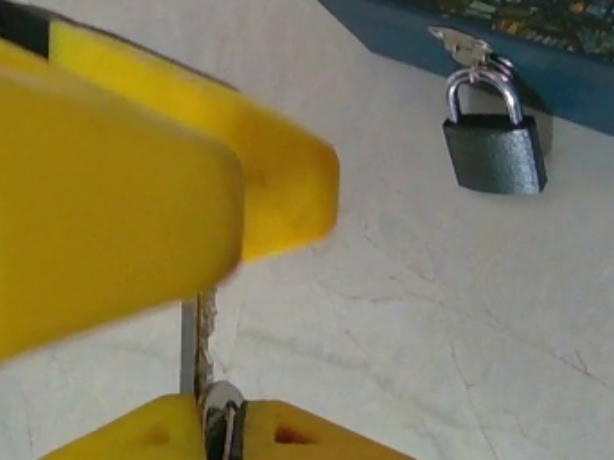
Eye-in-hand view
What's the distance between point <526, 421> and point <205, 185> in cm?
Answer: 21.2 cm
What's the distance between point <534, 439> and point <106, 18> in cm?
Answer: 34.2 cm
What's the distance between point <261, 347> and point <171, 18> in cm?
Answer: 20.4 cm
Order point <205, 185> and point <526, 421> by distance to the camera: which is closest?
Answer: point <205, 185>
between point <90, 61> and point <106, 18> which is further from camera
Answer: point <106, 18>
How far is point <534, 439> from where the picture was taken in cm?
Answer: 25.2 cm
